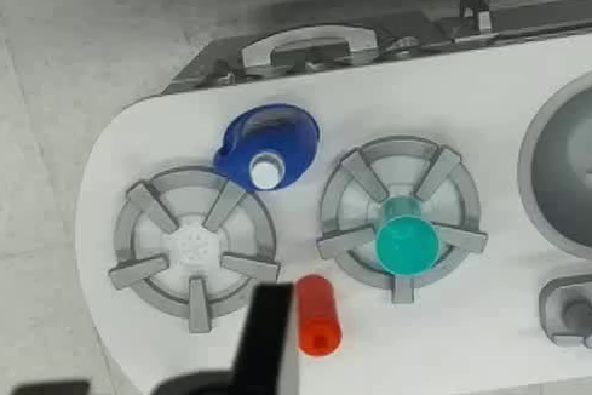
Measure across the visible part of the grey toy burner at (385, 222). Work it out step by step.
Physical size ~ 13.2 cm
Edges: (334, 260), (465, 164)
Apparent size = sqrt((465 - 334)**2 + (260 - 164)**2) = 162 px
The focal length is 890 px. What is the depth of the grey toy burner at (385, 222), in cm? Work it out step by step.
Distance from the camera = focal length * physical size / apparent size = 890 * 13.2 / 162 = 72.5 cm
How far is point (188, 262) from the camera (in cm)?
72.5
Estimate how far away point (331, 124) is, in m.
0.710
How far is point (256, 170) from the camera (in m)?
0.593
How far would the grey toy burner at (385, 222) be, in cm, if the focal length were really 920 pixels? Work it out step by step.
Distance from the camera = focal length * physical size / apparent size = 920 * 13.2 / 162 = 75.0 cm
